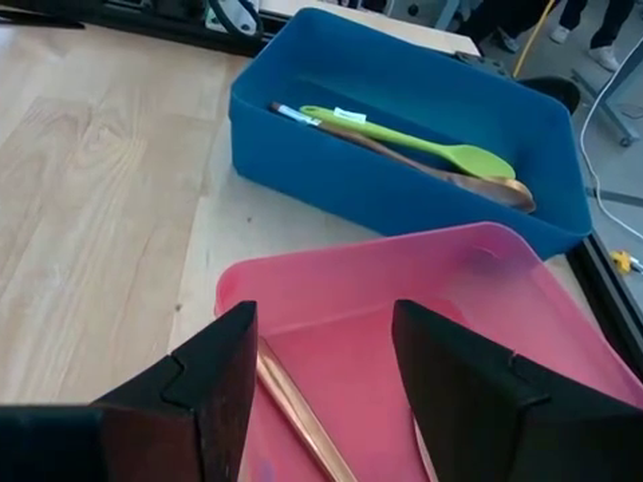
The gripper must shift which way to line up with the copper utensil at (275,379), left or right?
left
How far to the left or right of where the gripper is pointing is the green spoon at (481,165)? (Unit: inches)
6 in right
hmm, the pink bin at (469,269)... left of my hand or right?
right
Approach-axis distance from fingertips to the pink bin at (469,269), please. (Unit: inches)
6 in
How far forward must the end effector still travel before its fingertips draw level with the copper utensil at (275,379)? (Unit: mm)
97 mm
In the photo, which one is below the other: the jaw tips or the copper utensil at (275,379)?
the copper utensil at (275,379)
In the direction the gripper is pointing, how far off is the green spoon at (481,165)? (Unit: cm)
29 cm
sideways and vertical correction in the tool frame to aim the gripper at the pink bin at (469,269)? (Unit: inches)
4 in right and 2 in down
